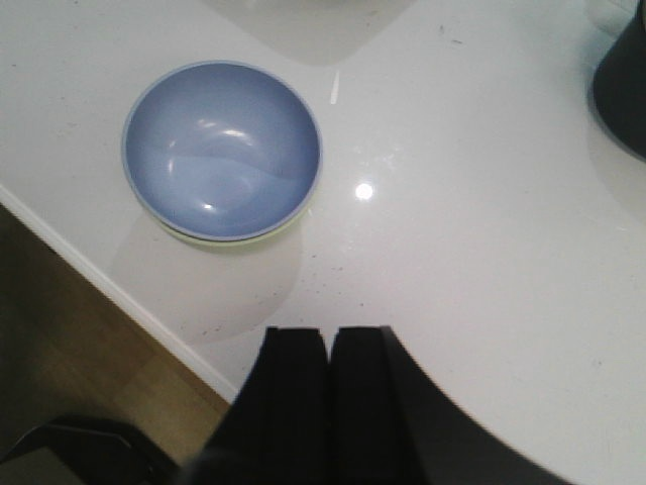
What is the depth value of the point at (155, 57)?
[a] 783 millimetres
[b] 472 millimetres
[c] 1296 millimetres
b
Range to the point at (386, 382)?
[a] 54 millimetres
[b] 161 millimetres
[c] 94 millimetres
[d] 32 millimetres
c
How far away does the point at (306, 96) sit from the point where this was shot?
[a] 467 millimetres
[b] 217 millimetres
a
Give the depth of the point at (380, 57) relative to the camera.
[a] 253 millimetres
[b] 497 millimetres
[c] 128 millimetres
b
